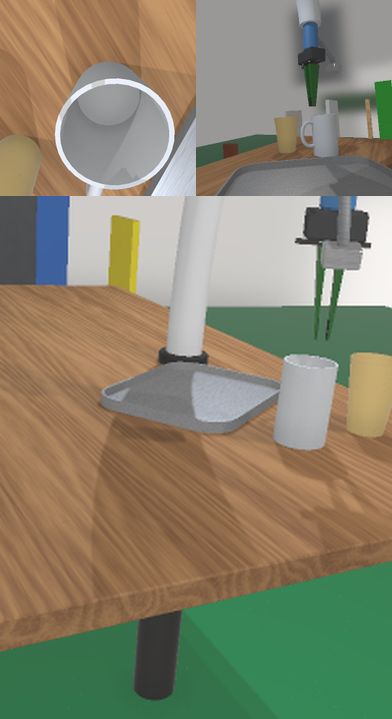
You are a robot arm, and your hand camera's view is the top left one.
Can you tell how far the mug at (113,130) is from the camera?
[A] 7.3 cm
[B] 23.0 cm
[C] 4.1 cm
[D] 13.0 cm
B
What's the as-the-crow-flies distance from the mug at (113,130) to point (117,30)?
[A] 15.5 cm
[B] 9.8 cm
B
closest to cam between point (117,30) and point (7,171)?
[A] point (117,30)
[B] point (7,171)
B
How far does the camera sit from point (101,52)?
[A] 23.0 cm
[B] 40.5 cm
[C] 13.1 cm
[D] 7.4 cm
A
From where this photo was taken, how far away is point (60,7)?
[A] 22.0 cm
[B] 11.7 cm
A
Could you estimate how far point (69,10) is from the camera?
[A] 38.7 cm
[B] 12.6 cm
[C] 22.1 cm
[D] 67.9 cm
C
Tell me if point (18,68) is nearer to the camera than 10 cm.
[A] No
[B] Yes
A
